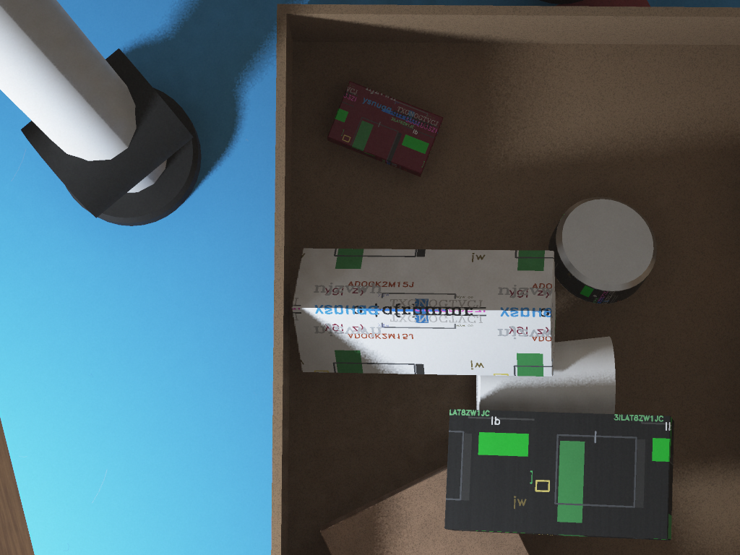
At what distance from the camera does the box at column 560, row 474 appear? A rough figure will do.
1.4 meters
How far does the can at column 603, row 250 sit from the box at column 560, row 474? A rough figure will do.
0.2 meters
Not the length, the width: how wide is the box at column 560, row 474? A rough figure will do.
0.1 meters
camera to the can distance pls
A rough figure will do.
1.5 meters
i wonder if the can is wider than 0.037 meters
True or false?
true
